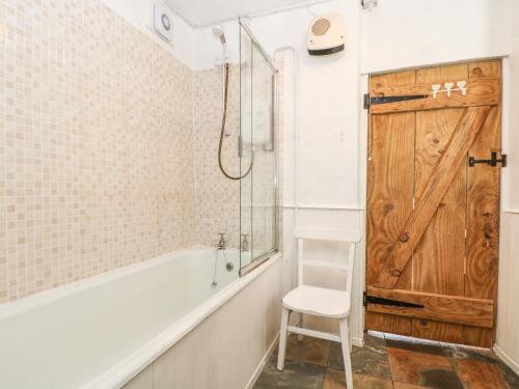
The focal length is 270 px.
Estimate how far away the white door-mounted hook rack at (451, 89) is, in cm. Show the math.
Edges: (430, 91), (467, 87)
Physical size ≈ 25.3 cm
Size in the image = sqrt((467 - 430)^2 + (91 - 87)^2) = 37 px
Distance = focal length * physical size / size in the image = 270 * 25.3 / 37 = 184.6 cm
